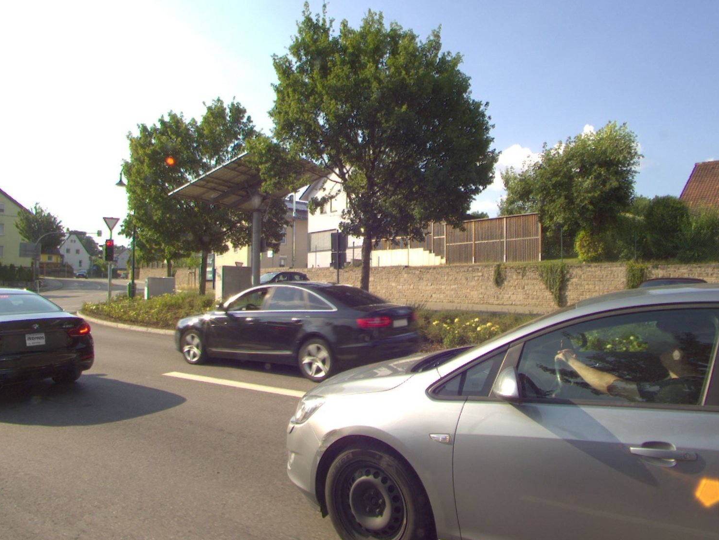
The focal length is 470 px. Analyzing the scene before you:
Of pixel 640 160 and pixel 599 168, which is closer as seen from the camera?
pixel 640 160

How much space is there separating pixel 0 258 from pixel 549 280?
67064 millimetres

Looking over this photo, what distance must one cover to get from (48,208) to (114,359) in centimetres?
5838

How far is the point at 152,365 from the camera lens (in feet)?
27.4

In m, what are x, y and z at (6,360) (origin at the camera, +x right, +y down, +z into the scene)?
(-4.19, 1.03, 5.64)

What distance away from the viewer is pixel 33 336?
5942mm

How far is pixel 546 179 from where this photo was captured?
21007 millimetres

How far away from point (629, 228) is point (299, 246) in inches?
1680

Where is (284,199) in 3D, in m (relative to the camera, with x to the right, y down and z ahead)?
(-3.12, -2.82, 19.92)

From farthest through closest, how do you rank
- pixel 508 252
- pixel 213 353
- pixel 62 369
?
1. pixel 508 252
2. pixel 213 353
3. pixel 62 369

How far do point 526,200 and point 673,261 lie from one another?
22.4 ft

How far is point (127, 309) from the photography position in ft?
59.1

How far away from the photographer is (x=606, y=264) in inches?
801

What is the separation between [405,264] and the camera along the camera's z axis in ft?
107

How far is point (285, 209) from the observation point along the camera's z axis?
20315 millimetres

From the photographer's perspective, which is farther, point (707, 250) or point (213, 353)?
point (707, 250)

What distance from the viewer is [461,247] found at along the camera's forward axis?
2877cm

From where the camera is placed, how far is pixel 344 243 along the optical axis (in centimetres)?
1508

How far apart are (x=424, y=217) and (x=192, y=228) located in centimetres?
1200

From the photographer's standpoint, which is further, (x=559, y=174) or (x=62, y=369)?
(x=559, y=174)

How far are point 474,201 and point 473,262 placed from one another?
17093 millimetres

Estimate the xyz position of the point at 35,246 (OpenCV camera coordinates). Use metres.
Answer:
(-34.74, -2.45, 51.15)

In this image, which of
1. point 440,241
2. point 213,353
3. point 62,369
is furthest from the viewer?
point 440,241
